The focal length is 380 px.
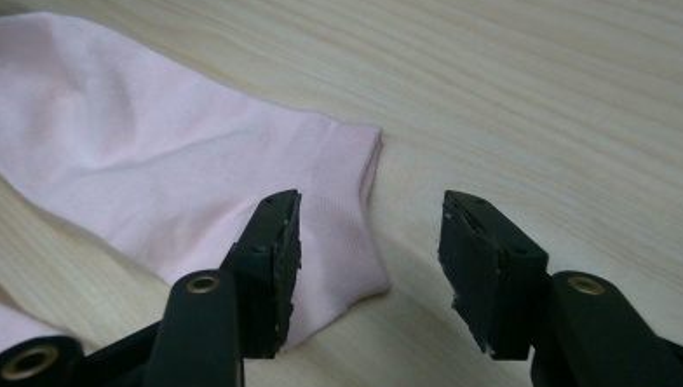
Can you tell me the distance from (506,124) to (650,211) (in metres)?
0.055

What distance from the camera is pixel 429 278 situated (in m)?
0.126

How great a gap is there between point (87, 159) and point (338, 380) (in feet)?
0.434

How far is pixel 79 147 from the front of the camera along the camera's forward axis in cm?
15.8

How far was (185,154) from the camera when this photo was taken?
0.150 meters

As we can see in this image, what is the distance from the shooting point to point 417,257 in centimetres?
12.9

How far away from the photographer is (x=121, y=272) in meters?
0.138

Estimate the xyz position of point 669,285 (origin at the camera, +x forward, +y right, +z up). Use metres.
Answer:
(0.118, 0.102, -0.029)

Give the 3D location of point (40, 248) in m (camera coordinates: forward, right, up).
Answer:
(0.145, -0.117, -0.021)

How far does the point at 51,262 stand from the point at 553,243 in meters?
0.182

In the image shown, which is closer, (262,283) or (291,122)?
(262,283)

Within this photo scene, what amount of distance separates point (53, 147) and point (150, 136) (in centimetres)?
4.5

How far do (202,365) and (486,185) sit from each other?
0.378ft

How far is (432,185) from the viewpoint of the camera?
5.47 inches

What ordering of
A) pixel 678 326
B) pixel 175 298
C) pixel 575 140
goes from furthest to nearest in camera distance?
1. pixel 575 140
2. pixel 678 326
3. pixel 175 298

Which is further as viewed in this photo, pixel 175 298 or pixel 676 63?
pixel 676 63

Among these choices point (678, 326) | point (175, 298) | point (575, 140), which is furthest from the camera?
point (575, 140)

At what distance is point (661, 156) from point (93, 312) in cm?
21.0

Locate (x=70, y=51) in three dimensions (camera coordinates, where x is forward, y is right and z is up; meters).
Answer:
(0.157, -0.114, 0.060)

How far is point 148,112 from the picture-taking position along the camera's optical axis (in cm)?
15.8

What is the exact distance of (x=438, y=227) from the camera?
0.434 ft

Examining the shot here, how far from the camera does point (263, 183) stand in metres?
0.143

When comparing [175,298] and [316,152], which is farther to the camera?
[316,152]
